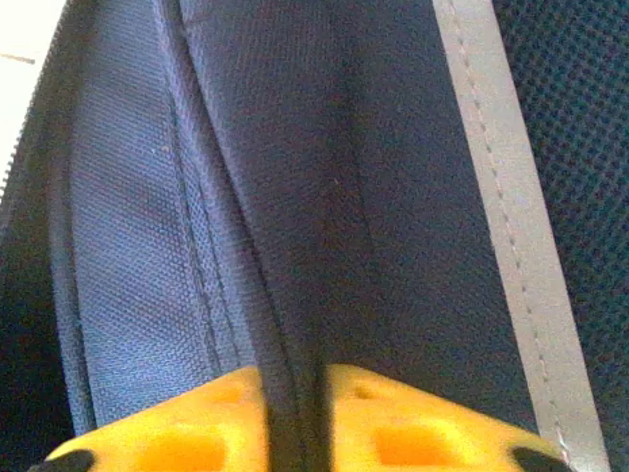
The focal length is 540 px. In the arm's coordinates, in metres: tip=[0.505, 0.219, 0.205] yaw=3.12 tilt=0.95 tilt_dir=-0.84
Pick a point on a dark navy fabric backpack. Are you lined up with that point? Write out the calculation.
Dark navy fabric backpack: pixel (272, 172)
Going straight down, the gripper lands at: (401, 374)
Error right in the picture ≈ -0.003 m
Error up in the picture ≈ 0.040 m
Picture right, in the arm's axes = (cos(yaw), sin(yaw)) = (cos(3.12), sin(3.12)) = (-1.000, 0.022)
Picture up, in the arm's axes = (-sin(yaw), cos(yaw)) = (-0.022, -1.000)
Move = error right × picture right + error up × picture up = -0.003 × (-1.000, 0.022) + 0.040 × (-0.022, -1.000) = (0.002, -0.040) m
Target = tip + move = (0.505, 0.219) + (0.002, -0.040) = (0.507, 0.179) m
Length of the move = √(0.002² + (-0.040)²) = 0.040 m
Lined up (within 0.02 m)? 0.040 ≥ 0.02, so no
